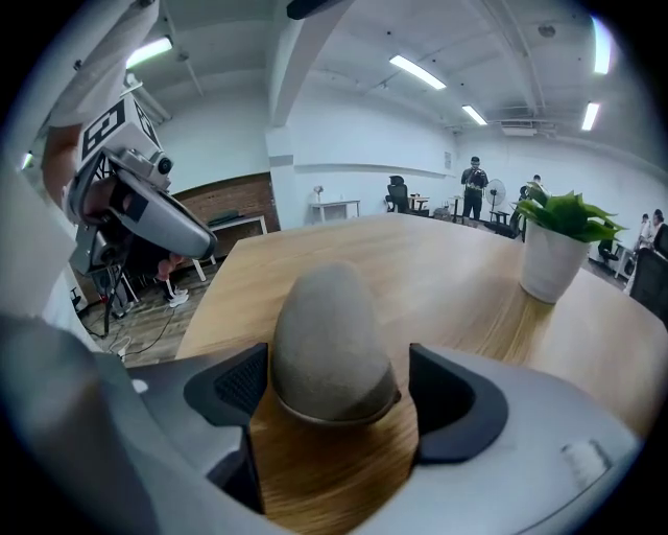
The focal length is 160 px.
The spot at pixel x=433, y=156 or the spot at pixel x=236, y=138: which one is nearer the camera? Answer: The spot at pixel x=236, y=138.
Estimate the distance between the camera and the spot at pixel x=379, y=166. Answer: Roughly 3.14 m.
Let me know the depth of the spot at pixel x=236, y=250. Answer: Roughly 0.47 m.
Which is more close to camera, the spot at pixel x=411, y=223 or the spot at pixel x=428, y=172? Answer: The spot at pixel x=411, y=223.
I'd like the distance from the camera to the spot at pixel x=379, y=134. Answer: Roughly 2.76 m.
The spot at pixel x=411, y=223 from the spot at pixel x=379, y=166, distance? Answer: Roughly 3.40 m.
